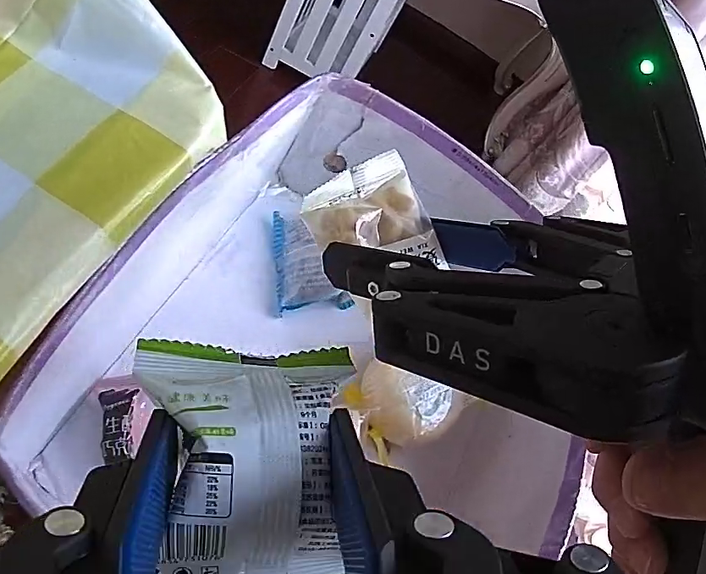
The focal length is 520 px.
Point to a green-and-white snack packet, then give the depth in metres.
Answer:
(249, 455), 0.103 metres

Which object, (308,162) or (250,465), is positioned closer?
(250,465)

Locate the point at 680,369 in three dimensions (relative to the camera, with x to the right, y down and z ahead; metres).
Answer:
(0.074, 0.017, 0.099)

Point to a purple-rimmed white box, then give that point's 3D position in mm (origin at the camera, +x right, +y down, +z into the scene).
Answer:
(163,207), at (-84, -36, 222)

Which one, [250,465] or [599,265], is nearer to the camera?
[250,465]

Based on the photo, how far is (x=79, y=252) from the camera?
171 millimetres

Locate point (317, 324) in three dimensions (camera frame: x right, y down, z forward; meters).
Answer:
(-0.024, 0.026, 0.364)

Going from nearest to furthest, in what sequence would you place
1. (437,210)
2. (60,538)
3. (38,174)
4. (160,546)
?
1. (60,538)
2. (160,546)
3. (38,174)
4. (437,210)

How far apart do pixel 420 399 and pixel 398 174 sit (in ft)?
0.504

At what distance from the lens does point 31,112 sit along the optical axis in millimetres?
185

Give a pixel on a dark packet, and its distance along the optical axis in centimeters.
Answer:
(115, 425), 24.9 centimeters

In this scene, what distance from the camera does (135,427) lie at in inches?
10.05

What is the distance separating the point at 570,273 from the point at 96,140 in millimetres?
200

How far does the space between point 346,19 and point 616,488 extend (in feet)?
3.720

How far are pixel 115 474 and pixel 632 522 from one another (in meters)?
0.152

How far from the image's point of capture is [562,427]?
0.372 feet

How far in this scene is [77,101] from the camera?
19.9 cm

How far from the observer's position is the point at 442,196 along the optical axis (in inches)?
14.73

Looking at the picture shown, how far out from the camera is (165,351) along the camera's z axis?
11.6 centimetres

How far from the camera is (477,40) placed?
160.3 cm
